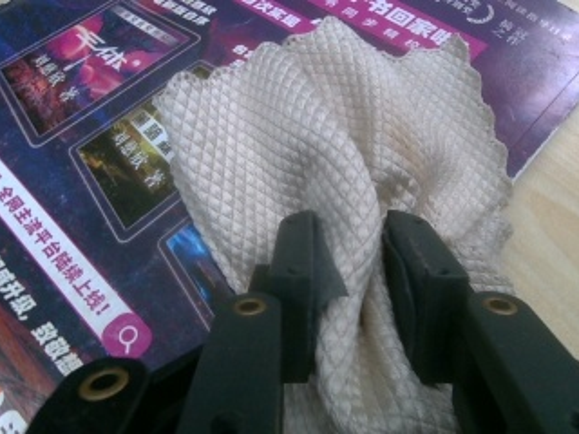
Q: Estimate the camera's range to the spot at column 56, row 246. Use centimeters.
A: 11.8 centimeters
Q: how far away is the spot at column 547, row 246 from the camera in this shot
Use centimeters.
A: 12.3 centimeters
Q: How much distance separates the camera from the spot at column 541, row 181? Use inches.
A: 5.2 inches
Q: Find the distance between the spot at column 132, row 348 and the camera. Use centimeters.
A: 10.5 centimeters
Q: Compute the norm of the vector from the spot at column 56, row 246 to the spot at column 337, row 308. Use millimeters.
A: 87 millimeters
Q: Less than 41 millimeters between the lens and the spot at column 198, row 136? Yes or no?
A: no
